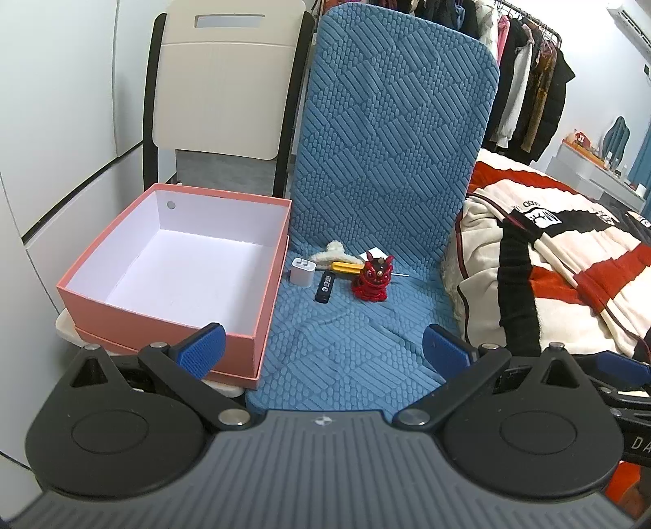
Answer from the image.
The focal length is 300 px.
Q1. closer one? pixel 410,259 / pixel 109,256
A1. pixel 109,256

Q2. Pixel 540,137 — depth? A rough figure will do.
A2. ~135 centimeters

Q3. Judging from the image, how far is pixel 552,377 from pixel 410,259? A rough figure will do.
A3. ~62 centimeters

Q4. Give the depth of pixel 552,377 relative to the camera. A rough figure will do.
A4. ~8 centimeters

Q5. what is distance of pixel 175,293 to the camera
A rough figure will do.
A5. ~50 centimeters

Q6. Pixel 262,353 is how far from the camera? A rough figure will do.
A6. ~41 centimeters

